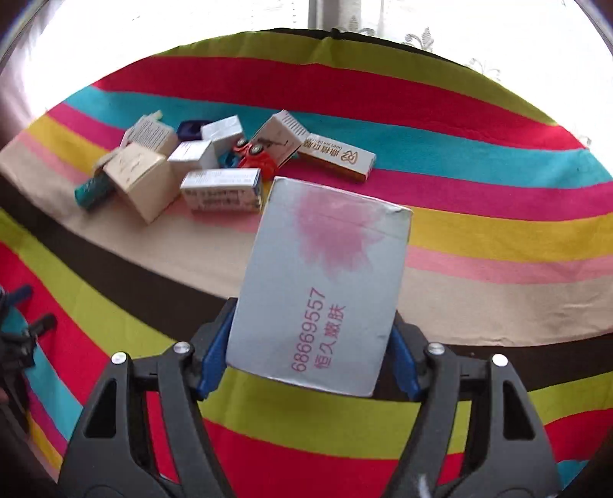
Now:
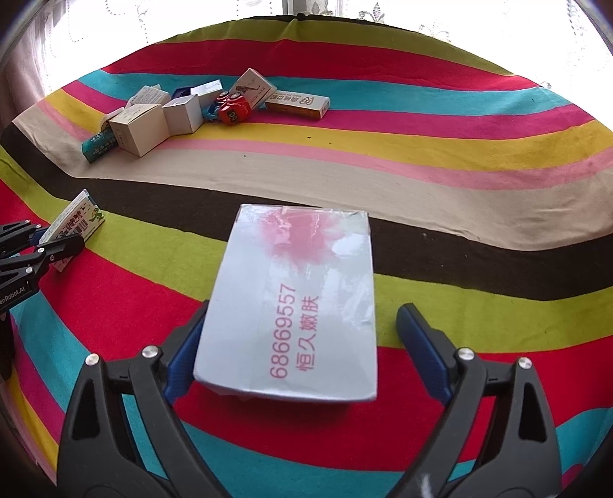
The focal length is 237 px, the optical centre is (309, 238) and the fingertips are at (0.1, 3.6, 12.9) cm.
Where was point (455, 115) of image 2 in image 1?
[506, 185]
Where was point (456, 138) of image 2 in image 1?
[507, 219]
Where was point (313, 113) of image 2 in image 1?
[358, 176]
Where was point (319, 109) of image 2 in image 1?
[365, 172]
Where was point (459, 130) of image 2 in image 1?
[509, 207]
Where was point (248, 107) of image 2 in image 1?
[274, 166]
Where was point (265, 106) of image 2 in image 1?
[297, 155]
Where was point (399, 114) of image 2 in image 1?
[450, 182]
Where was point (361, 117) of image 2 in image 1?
[410, 182]
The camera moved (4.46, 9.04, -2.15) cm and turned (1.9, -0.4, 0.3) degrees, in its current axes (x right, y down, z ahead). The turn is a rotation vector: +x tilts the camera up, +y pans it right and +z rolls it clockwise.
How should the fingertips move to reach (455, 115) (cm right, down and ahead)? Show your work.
Same point in image 1: (506, 185)
Lens distortion: too large to triangulate
Depth by eye ≈ 20.8 cm
Right of the camera ≈ 17.0 cm
Down from the camera ≈ -14.4 cm
From the fingertips = (right, down, depth) - fingertips = (17.0, -14.4, 20.8) - (0.1, 3.6, 12.9) = (16.9, -18.0, 7.9) cm
Would closing now pinch that exact spot? no
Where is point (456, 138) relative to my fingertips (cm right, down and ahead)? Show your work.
Same point in image 1: (507, 219)
Lens distortion: too large to triangulate
Depth by eye ≈ 19.7 cm
Right of the camera ≈ 15.4 cm
Down from the camera ≈ -10.5 cm
From the fingertips = (right, down, depth) - fingertips = (15.4, -10.5, 19.7) - (0.1, 3.6, 12.9) = (15.3, -14.1, 6.8) cm
Would closing now pinch that exact spot? no
